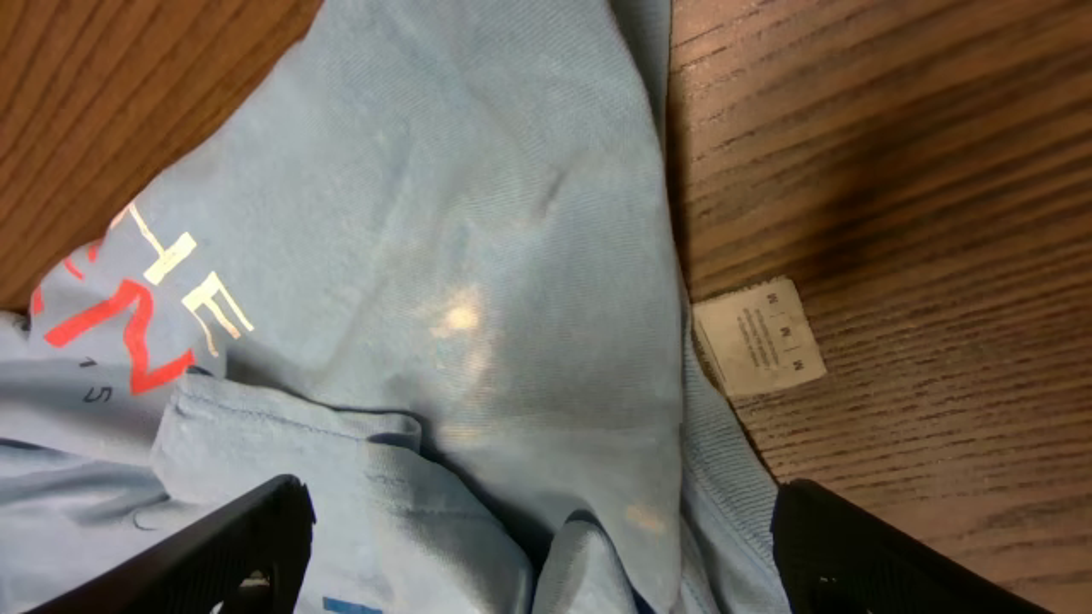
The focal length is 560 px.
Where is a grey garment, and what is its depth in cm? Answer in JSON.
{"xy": [396, 253], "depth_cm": 15.7}
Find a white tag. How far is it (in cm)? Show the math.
Location: (753, 330)
Edge pixels: (712, 356), (807, 324)
Apparent span = √((807 − 712)² + (356 − 324)²) = 100 px
Real span ≈ 2.3 cm
Distance from the camera = focal length × real span / apparent span = 560 × 2.3 / 100 = 12.9 cm
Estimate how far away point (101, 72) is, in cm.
17.9
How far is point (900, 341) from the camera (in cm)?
12.2
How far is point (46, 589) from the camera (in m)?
0.301
